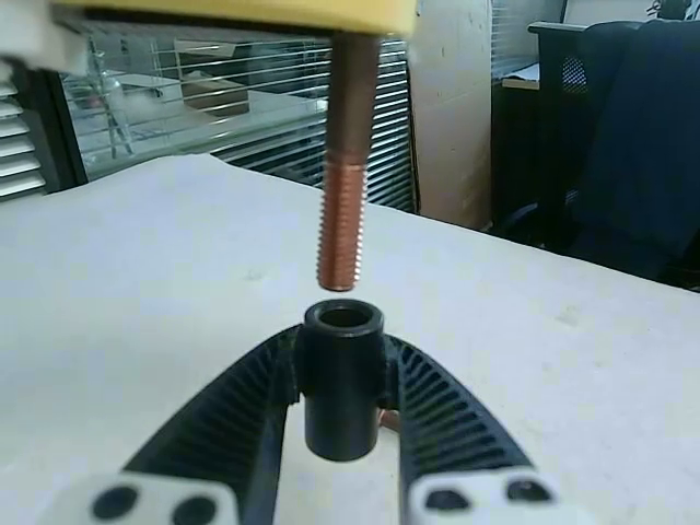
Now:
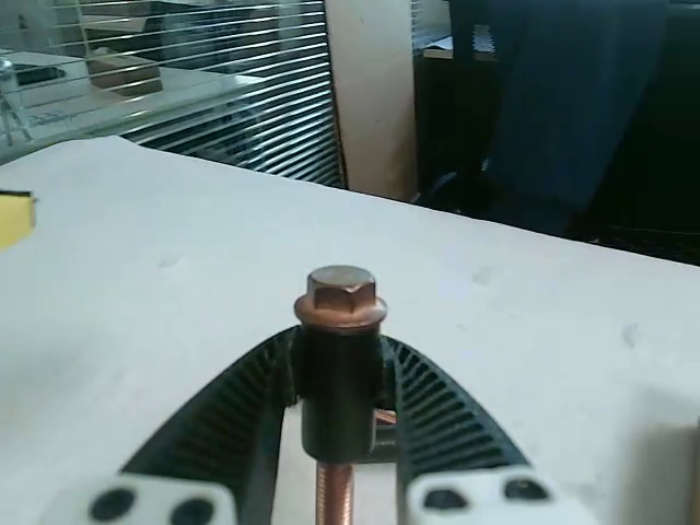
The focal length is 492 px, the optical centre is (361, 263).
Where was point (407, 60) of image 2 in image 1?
[485, 89]
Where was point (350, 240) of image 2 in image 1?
[425, 266]
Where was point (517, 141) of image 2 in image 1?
[604, 175]
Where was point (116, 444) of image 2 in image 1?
hidden
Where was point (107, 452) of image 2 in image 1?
hidden
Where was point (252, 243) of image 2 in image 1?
hidden
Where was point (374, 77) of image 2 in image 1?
[453, 105]
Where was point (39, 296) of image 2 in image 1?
[131, 300]
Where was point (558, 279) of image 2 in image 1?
[648, 324]
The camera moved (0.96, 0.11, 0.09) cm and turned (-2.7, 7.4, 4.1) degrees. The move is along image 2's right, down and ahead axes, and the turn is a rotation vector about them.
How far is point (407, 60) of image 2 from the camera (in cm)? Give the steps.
Match in image 1: (485, 89)
Lens distortion: small
With the camera's turn undone = (485, 89) rotated by (2.7, -7.4, -4.1) degrees = (407, 60)
Disparity in x = 407 - 407 = 0 px, too small to triangulate
Estimated depth ≈ 177.9 cm
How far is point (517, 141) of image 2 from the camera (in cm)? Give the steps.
Match in image 1: (604, 175)
Lens distortion: small
With the camera's turn undone = (604, 175) rotated by (2.7, -7.4, -4.1) degrees = (524, 142)
Disparity in x = 524 - 517 = 7 px, too small to triangulate
Estimated depth ≈ 67.6 cm
